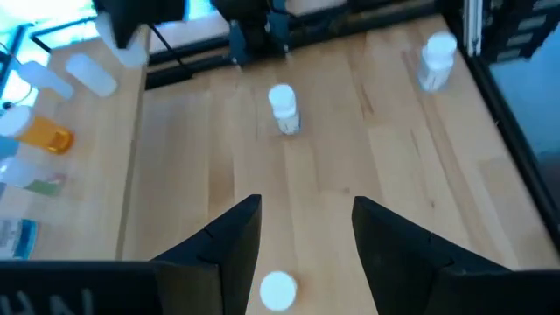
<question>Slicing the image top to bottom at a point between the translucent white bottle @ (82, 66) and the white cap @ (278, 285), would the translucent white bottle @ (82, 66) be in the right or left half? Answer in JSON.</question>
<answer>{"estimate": "left"}</answer>
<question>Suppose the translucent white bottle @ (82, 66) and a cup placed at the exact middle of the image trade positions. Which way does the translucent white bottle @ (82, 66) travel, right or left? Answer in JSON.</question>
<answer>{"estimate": "right"}</answer>
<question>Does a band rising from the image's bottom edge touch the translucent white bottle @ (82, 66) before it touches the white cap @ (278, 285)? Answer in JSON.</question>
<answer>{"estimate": "no"}</answer>
